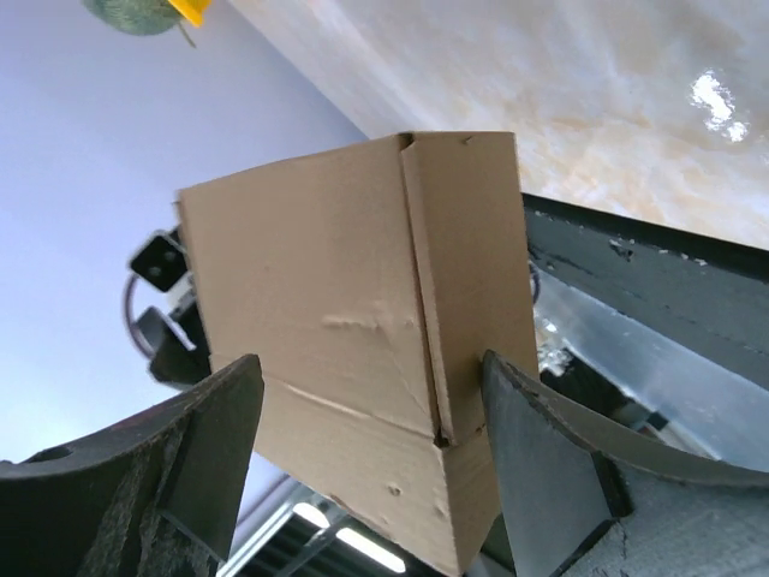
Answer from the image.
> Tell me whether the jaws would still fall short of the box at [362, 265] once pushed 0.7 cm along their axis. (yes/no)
Yes.
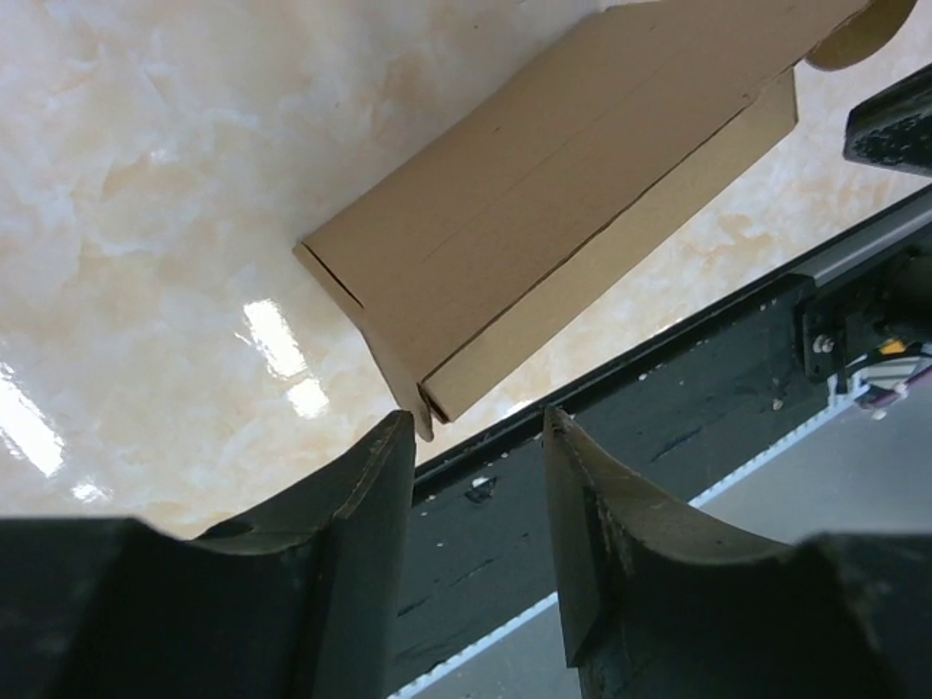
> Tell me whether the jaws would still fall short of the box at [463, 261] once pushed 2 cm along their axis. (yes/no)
Yes.
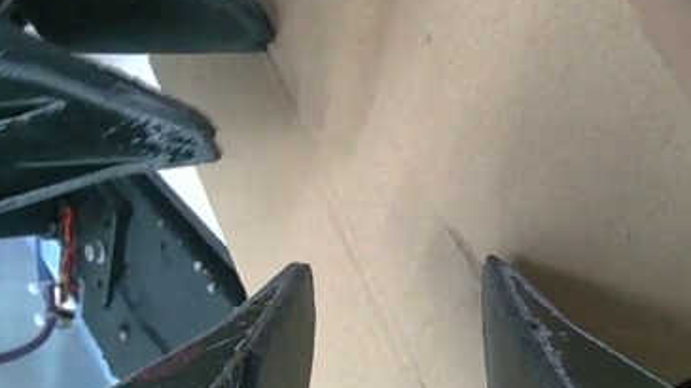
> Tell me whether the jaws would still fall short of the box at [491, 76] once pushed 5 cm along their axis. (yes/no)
No.
